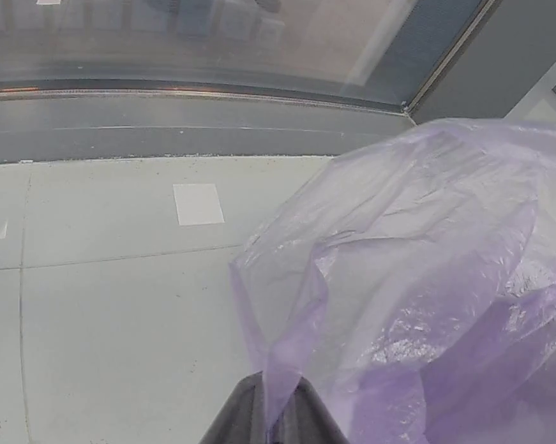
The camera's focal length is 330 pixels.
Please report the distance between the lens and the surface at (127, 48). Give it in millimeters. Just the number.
368
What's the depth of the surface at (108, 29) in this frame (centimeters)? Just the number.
33.8
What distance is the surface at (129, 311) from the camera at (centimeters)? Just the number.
31.0
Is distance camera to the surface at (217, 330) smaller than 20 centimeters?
no
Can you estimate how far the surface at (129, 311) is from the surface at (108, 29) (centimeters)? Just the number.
33.4
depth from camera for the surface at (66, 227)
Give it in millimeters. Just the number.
327
